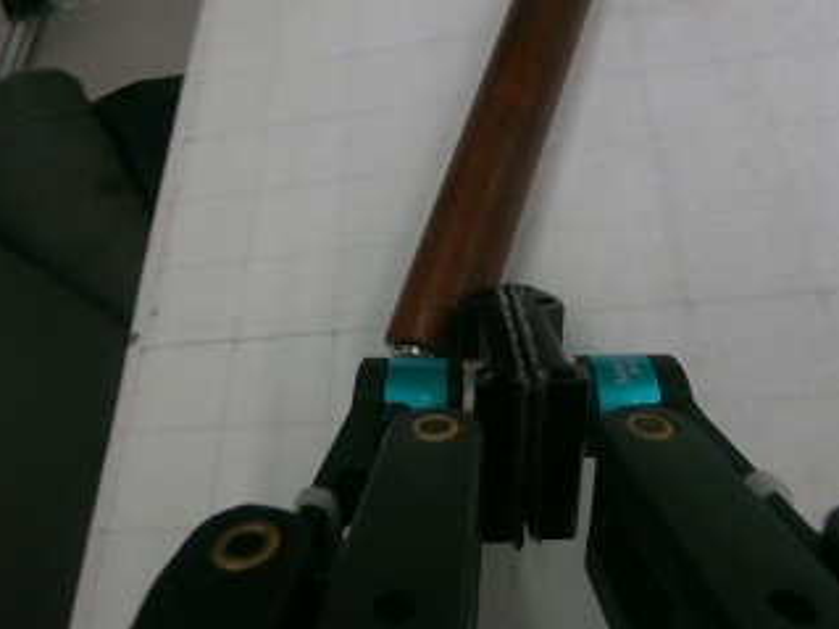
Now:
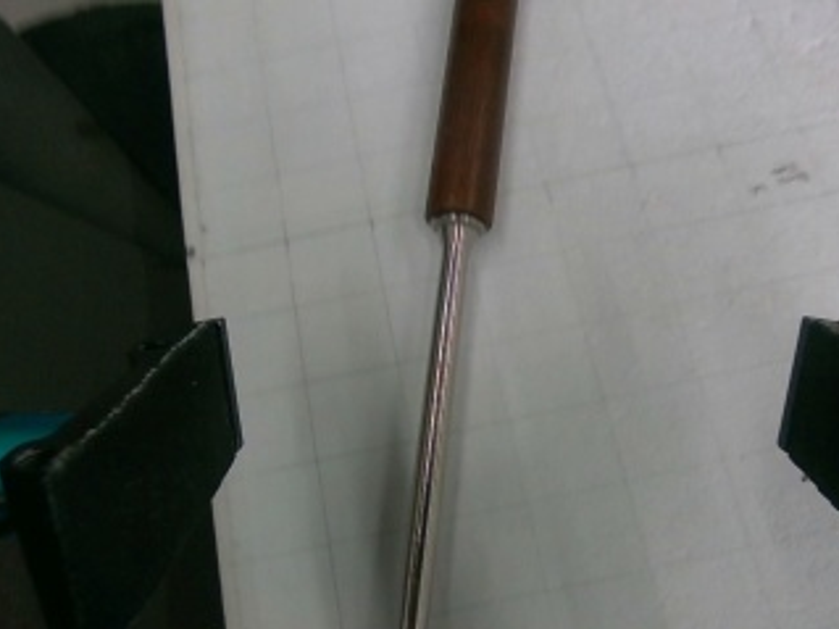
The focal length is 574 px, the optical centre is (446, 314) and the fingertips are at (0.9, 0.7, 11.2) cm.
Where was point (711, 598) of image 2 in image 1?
out of view
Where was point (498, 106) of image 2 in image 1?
[508, 208]
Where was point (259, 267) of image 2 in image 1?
[198, 367]
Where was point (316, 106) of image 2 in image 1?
[309, 185]
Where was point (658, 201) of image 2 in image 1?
[721, 359]
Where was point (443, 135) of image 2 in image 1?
[427, 237]
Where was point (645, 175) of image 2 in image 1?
[707, 319]
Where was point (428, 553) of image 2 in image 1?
out of view
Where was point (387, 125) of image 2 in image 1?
[380, 215]
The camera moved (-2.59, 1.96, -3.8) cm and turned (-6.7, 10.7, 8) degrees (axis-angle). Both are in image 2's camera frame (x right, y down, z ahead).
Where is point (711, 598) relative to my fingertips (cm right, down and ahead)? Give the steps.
In image 1: out of view, so can't triangulate
Estimated depth ≈ 12.8 cm
Right of the camera = (x - centre x) × depth / focal length = (711 - 446) × 12.8 / 574 = 5.9 cm
Down from the camera = (y - centre y) × depth / focal length = (598 - 314) × 12.8 / 574 = 6.3 cm
Offset = (right, down, depth) - fingertips = (5.9, 6.3, 12.8) - (0.9, 0.7, 11.2) = (5.0, 5.6, 1.6) cm
Would closing now pinch that exact spot? no
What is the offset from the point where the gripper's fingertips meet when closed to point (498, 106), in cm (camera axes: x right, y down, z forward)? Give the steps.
In image 1: (508, 208)
Lens distortion: small
With the camera's turn undone = (508, 208) rotated by (6.7, -10.7, -8) degrees = (380, 136)
Parallax in x = 380 - 498 = -118 px
Pixels from centre = 380 - 446 = -66 px
Depth = (focal length × move right - pixels from centre × move ahead) / parallax = (574 × (-2.59) - (-66) × (-3.8)) / (-118) = (-1486.66 - 250.8) / (-118) = -1737.46 / (-118) = 14.7 cm
Right of the camera = (x - centre x) × depth / focal length = (498 - 446) × 14.7 / 574 = 1.3 cm
Down from the camera = (y - centre y) × depth / focal length = (106 - 314) × 14.7 / 574 = -5.3 cm
Offset = (right, down, depth) - fingertips = (1.3, -5.3, 14.7) - (0.9, 0.7, 11.2) = (0.4, -6.0, 3.5) cm
Would closing now pinch that exact spot? no
